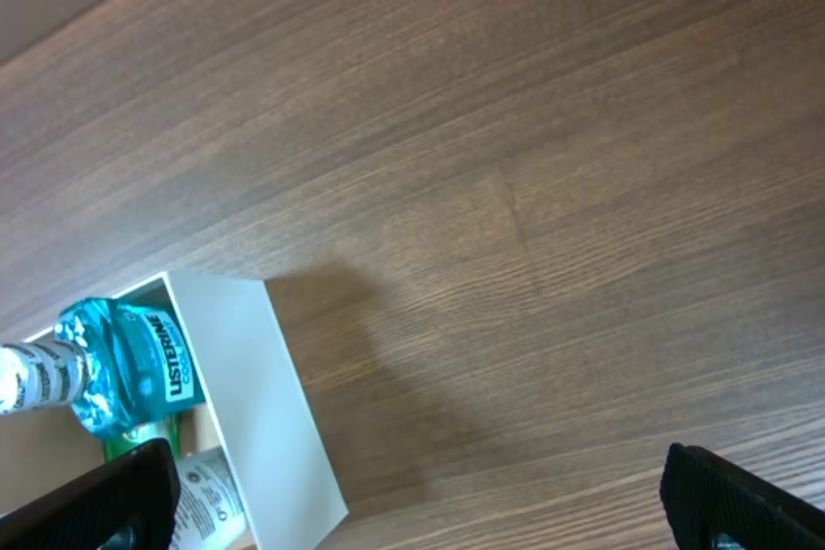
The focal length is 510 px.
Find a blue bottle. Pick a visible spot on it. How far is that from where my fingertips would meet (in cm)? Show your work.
Where the fingertips would meet: pixel (431, 465), depth ≈ 9.5 cm
Blue bottle: pixel (113, 369), depth ≈ 26.0 cm
Ahead = object depth - fingertip depth = 26.0 - 9.5 = 16.5 cm
Right of the fingertips ≈ -16.5 cm
Down from the fingertips ≈ 1.2 cm
Straight-line distance = √(ahead² + right² + down²) = √(16.5² + (-16.5)² + 1.2²) = 23.4 cm
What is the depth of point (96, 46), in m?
0.439
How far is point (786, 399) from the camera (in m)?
0.304
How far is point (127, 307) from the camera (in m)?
0.291
